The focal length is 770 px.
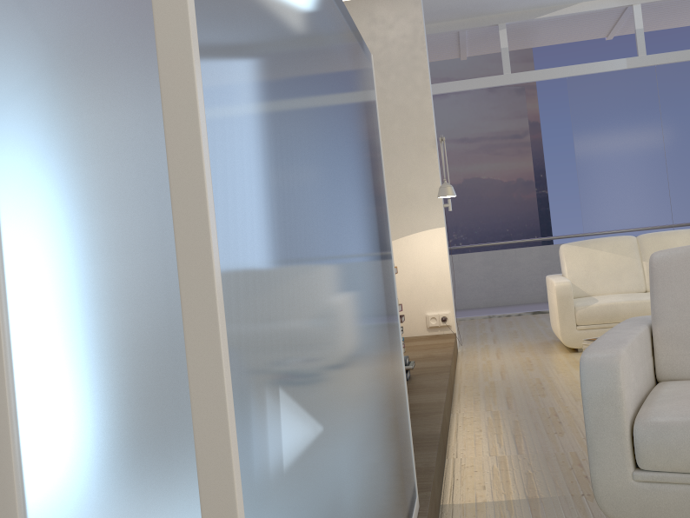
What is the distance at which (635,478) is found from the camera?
2.35m

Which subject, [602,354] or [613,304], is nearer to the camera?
[602,354]

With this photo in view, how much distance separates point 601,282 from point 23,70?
20.5 feet

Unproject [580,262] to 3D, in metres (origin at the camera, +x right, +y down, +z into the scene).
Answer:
(2.00, 0.02, 6.56)

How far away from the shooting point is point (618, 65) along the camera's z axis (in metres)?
8.88

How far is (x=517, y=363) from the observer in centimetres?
578

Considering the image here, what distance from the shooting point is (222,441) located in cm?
73

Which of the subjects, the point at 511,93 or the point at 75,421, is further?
the point at 511,93

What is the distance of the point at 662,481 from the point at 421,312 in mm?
4444

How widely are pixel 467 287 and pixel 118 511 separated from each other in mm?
9766

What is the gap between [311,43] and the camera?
4.44 ft

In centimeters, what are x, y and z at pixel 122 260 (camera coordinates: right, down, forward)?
(-21, 0, 75)

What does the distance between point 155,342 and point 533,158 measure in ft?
54.2

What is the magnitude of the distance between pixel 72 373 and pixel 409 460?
1636 millimetres

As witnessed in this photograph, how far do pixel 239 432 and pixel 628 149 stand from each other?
352 inches

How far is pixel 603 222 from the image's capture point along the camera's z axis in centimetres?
898

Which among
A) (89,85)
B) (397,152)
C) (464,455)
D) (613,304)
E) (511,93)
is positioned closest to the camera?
(89,85)

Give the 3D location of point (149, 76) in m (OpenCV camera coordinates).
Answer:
(-0.19, -0.18, 0.74)

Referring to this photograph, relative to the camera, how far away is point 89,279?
0.75 meters

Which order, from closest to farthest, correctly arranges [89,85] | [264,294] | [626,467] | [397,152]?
[89,85] → [264,294] → [626,467] → [397,152]

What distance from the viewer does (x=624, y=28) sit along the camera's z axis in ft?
32.7

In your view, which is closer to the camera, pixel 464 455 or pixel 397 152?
pixel 464 455

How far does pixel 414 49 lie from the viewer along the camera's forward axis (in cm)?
670
